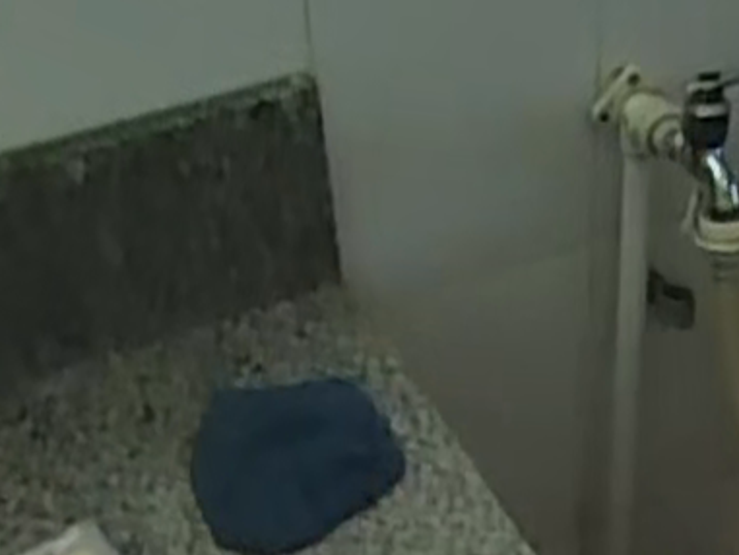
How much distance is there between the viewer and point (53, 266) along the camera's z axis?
2.814 ft

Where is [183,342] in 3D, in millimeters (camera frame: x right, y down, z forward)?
(-116, 40, 903)

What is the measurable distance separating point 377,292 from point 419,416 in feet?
1.044

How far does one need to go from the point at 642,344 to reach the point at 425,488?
380 millimetres

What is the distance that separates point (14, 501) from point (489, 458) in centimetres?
49.6

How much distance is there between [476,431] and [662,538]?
193 millimetres

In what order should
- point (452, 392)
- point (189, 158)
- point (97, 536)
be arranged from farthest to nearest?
point (452, 392)
point (189, 158)
point (97, 536)

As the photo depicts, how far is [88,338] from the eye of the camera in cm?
88.8

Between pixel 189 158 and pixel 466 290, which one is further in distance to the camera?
pixel 466 290

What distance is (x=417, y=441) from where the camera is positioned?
0.825 m

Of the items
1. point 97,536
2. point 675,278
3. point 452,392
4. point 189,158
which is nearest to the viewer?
point 97,536

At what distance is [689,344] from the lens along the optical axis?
1121mm

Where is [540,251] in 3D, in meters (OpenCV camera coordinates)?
(0.126, -0.020, 1.085)

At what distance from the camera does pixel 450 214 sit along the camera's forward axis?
3.557 feet

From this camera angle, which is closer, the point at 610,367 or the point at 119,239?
the point at 119,239

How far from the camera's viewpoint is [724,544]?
126.5 centimetres

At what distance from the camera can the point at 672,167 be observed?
94.9 centimetres

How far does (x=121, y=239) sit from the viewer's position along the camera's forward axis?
2.833 ft

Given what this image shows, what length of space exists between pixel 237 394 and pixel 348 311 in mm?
98

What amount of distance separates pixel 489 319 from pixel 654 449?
0.609 feet

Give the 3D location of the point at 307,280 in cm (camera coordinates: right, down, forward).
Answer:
(-3.9, 0.2, 91.8)

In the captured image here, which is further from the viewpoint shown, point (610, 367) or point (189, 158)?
point (610, 367)

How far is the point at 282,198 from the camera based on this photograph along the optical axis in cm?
88.3
